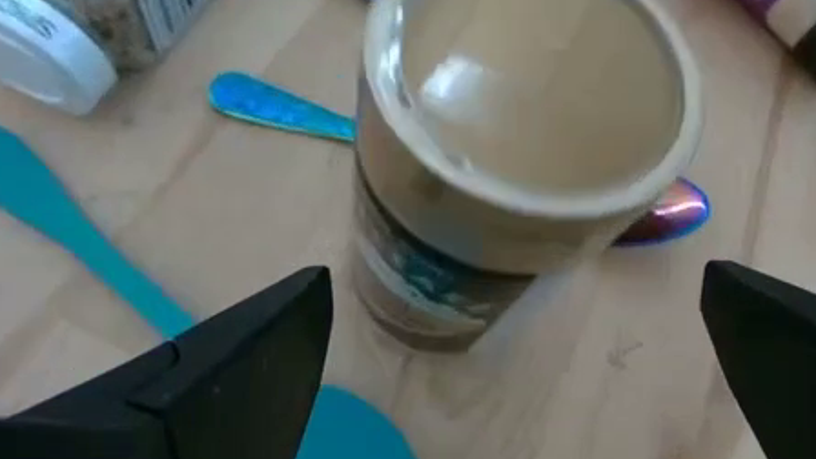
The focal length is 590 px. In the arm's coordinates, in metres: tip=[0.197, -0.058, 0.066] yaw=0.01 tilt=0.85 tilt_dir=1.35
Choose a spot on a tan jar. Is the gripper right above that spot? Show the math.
Tan jar: pixel (520, 157)
Going straight down, the gripper lands at: (512, 281)
Gap right in the image ≈ -0.008 m
Gap up in the image ≈ 0.009 m
Image right, in the arm's axes = (cos(yaw), sin(yaw)) = (cos(0.01), sin(0.01)) = (1.000, 0.010)
Image up, in the arm's axes = (-sin(yaw), cos(yaw)) = (-0.010, 1.000)
Move = gap right * image right + gap up * image up = -0.008 * (1.000, 0.010) + 0.009 * (-0.010, 1.000) = (-0.008, 0.009) m
New position = tip + move = (0.197, -0.058) + (-0.008, 0.009) = (0.189, -0.049) m
Length of the move = sqrt((-0.008)^2 + 0.009^2) = 0.012 m
Lined up (within 0.02 m)? 0.012 < 0.02, so yes
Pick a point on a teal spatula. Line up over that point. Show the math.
Teal spatula: pixel (71, 239)
Going straight down, the gripper lands at: (512, 281)
Gap right in the image ≈ -0.106 m
Gap up in the image ≈ 0.029 m
Image right, in the arm's axes = (cos(yaw), sin(yaw)) = (cos(0.01), sin(0.01)) = (1.000, 0.010)
Image up, in the arm's axes = (-sin(yaw), cos(yaw)) = (-0.010, 1.000)
Move = gap right * image right + gap up * image up = -0.106 * (1.000, 0.010) + 0.029 * (-0.010, 1.000) = (-0.106, 0.028) m
New position = tip + move = (0.197, -0.058) + (-0.106, 0.028) = (0.091, -0.030) m
Length of the move = sqrt((-0.106)^2 + 0.028^2) = 0.110 m
Lined up before the move (within 0.02 m)? 0.110 >= 0.02, so no
